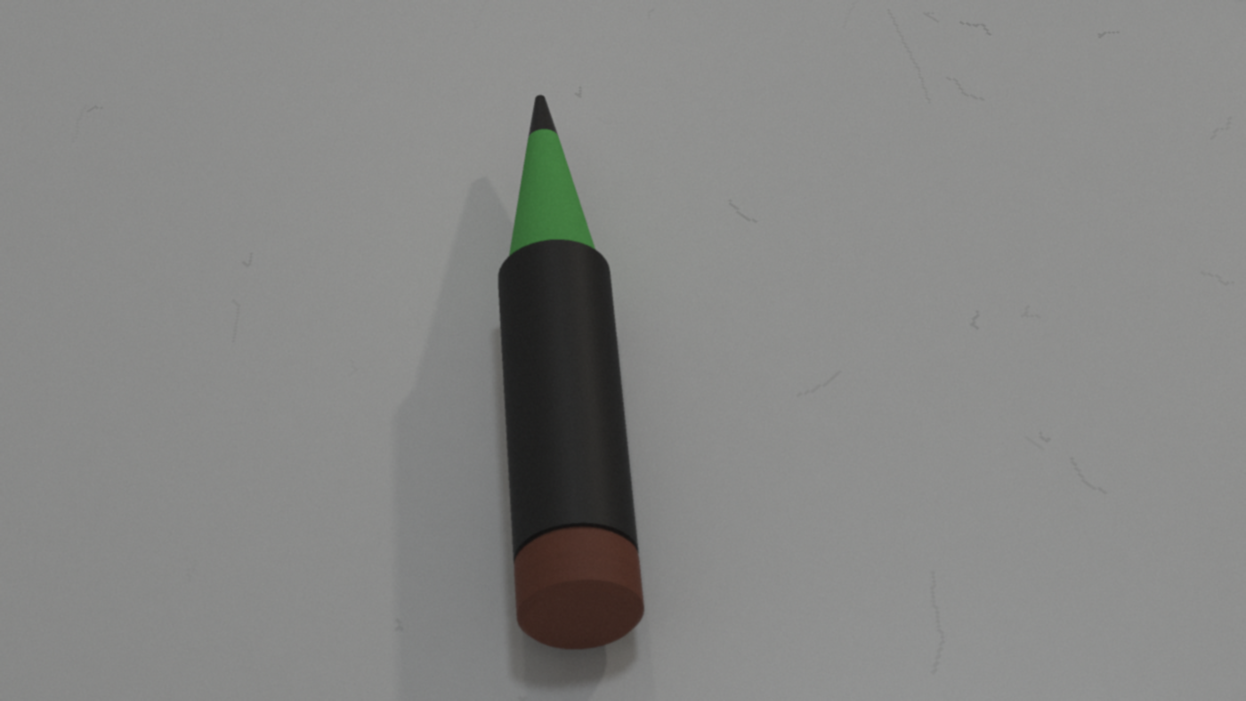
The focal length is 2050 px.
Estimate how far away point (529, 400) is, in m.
0.294
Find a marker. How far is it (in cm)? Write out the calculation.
Pixel: (564, 415)
Edge pixels: (502, 375), (620, 368)
Size in the image = √((620 - 502)² + (375 - 368)²) = 118 px
Actual size ≈ 1.7 cm
Distance = focal length · actual size / size in the image = 2050 · 1.7 / 118 = 29.5 cm
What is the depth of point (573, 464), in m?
0.285
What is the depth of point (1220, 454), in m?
0.303
